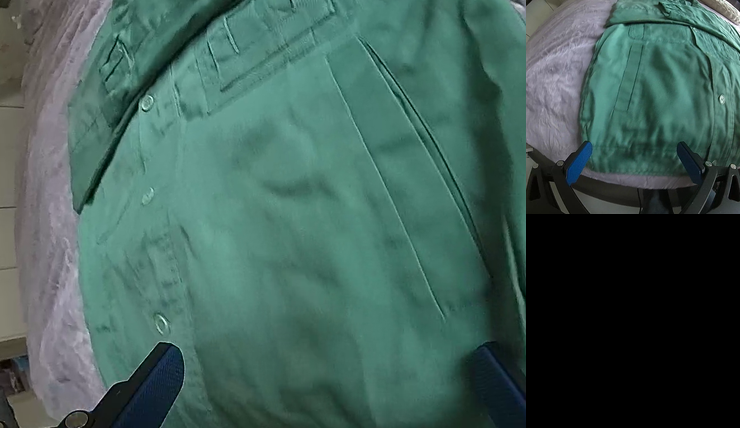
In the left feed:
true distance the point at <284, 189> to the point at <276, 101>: 0.056 m
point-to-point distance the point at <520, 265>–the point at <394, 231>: 0.053 m
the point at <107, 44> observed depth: 0.404 m
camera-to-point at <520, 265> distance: 0.088 m
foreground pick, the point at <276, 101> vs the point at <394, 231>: the point at <394, 231>
